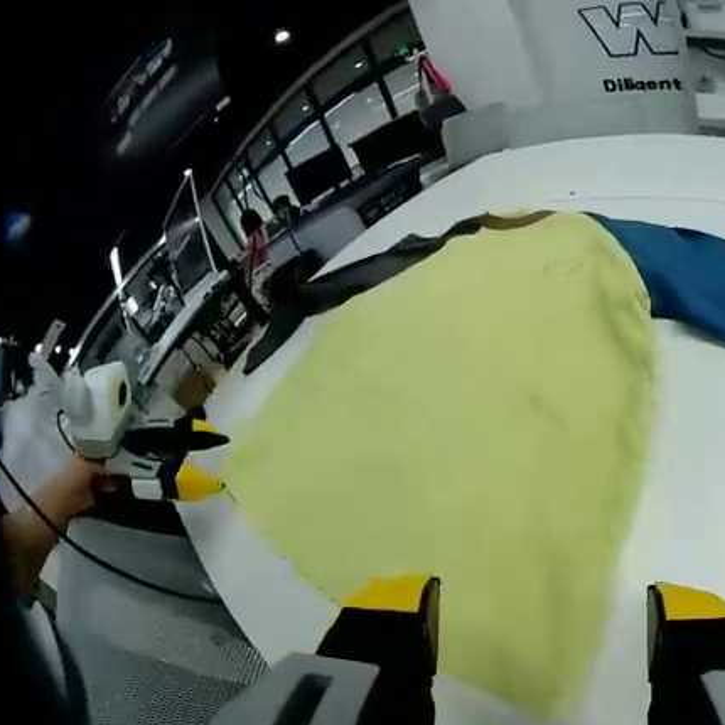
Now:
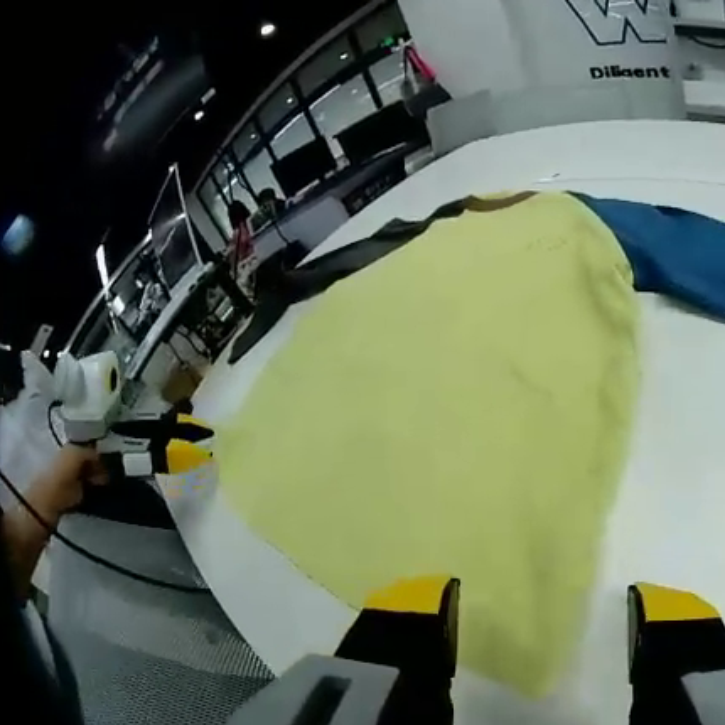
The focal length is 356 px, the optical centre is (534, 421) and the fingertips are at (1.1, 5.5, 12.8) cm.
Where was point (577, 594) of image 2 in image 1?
[591, 621]
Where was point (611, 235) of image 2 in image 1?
[628, 259]
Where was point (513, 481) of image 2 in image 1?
[528, 507]
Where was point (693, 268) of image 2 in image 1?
[710, 295]
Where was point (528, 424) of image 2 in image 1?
[544, 452]
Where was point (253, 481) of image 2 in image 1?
[267, 491]
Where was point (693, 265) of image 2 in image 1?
[710, 291]
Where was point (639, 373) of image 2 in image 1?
[656, 404]
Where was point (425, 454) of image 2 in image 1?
[440, 475]
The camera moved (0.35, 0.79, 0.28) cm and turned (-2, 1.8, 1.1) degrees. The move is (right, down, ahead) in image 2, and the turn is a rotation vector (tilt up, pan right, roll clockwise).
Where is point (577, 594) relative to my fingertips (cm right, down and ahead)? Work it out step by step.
In image 1: (591, 621)
Lens distortion: too large to triangulate
Estimated depth: about 12.6 cm
Right of the camera: about 1.7 cm
Down from the camera: about 6.7 cm
From the fingertips = (right, down, depth) - fingertips = (1.7, 6.7, 12.6) - (1.1, 5.5, 12.8) = (0.6, 1.2, -0.2) cm
If I closed now, would that point be between the fingertips? maybe
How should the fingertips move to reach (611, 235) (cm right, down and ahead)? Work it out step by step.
In image 1: (628, 259)
Lens distortion: too large to triangulate
Estimated depth: about 24.4 cm
Right of the camera: about 5.9 cm
Down from the camera: about -14.4 cm
From the fingertips = (right, down, depth) - fingertips = (5.9, -14.4, 24.4) - (1.1, 5.5, 12.8) = (4.8, -19.9, 11.6) cm
If I closed now, would that point be between the fingertips? no
